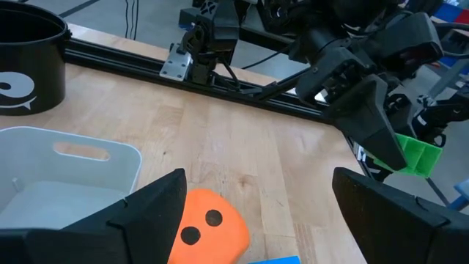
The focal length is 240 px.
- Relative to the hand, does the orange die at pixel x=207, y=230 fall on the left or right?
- Confirmed: left.
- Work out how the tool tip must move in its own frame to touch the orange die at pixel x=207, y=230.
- Go 37 mm left, 100 mm down and 76 mm forward.
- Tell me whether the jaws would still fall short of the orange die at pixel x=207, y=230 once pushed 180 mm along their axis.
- no
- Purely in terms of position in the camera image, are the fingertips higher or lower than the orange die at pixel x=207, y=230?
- The fingertips are higher in the camera image.
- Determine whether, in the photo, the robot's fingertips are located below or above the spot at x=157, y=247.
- The robot's fingertips appear above the spot at x=157, y=247 in the photo.
